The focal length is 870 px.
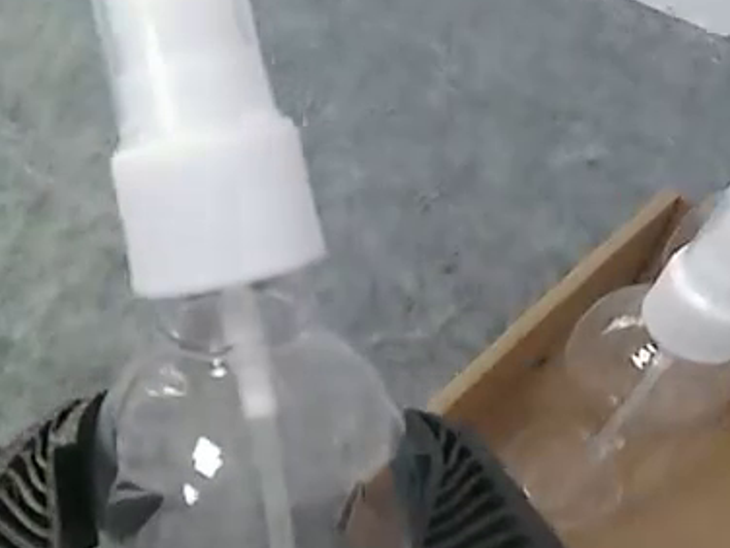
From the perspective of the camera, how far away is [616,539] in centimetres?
28.8

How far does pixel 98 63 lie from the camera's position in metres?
0.384

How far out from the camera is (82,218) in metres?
0.334

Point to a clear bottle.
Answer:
(235, 447)

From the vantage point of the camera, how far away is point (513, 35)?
0.424 meters

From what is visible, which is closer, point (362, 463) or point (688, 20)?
point (362, 463)

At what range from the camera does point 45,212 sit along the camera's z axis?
0.334 metres

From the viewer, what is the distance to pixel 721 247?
18.7 cm

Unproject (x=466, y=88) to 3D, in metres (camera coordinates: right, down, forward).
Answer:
(0.046, -0.084, 0.400)

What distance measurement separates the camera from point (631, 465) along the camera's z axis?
11.89 inches

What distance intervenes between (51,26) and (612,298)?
0.290 meters

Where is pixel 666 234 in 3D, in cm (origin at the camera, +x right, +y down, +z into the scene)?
(10.3, -1.4, 31.2)

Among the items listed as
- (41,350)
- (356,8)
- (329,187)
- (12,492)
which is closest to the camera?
(12,492)

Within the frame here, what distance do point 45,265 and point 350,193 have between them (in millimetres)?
123

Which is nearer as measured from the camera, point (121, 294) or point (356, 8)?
point (121, 294)

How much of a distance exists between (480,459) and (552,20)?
1.187 feet

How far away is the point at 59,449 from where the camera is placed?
104mm

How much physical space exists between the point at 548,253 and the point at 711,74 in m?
0.142
